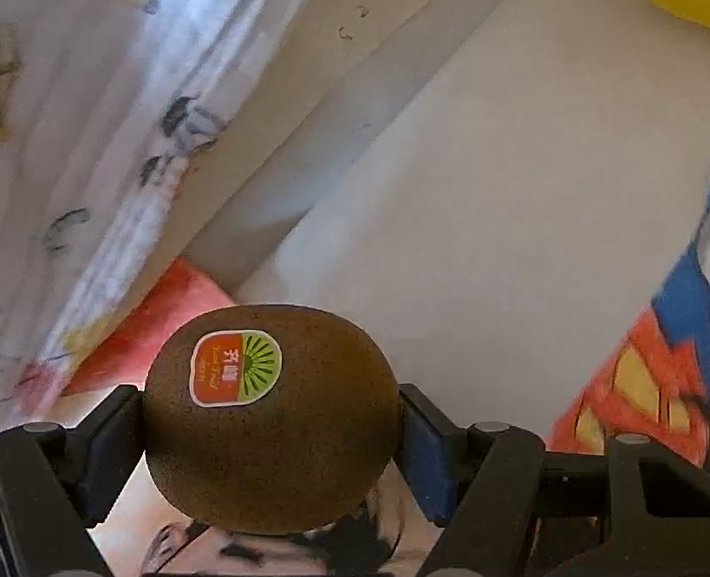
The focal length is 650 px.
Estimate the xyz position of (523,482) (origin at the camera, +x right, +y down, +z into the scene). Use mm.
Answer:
(23, 26, 82)

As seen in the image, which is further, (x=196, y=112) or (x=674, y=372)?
(x=196, y=112)

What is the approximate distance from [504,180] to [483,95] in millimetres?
46

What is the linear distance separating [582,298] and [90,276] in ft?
0.51

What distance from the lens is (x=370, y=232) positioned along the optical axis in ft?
0.78

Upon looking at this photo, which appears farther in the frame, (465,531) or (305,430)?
(305,430)

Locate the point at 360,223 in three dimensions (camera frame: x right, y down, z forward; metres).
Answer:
(0.002, -0.024, 0.242)

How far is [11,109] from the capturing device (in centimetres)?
16.5

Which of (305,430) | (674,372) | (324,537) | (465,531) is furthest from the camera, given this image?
(324,537)

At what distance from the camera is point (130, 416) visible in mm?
118

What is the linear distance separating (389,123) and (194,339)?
0.539ft

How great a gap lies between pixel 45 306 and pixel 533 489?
0.17m

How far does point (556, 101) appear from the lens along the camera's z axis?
21.5cm

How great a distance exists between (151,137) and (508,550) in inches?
6.79

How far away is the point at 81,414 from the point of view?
0.799 ft

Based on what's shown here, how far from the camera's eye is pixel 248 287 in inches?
10.05

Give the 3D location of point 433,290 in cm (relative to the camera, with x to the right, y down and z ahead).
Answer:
(2.5, 0.1, 20.7)

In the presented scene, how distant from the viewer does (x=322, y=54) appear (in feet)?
0.78

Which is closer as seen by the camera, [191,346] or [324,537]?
[191,346]

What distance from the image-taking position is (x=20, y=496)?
69 millimetres

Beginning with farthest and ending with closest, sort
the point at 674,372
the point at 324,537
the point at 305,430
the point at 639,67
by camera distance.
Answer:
the point at 639,67, the point at 324,537, the point at 674,372, the point at 305,430

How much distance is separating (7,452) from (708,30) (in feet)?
0.75

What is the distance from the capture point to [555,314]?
17.7 centimetres
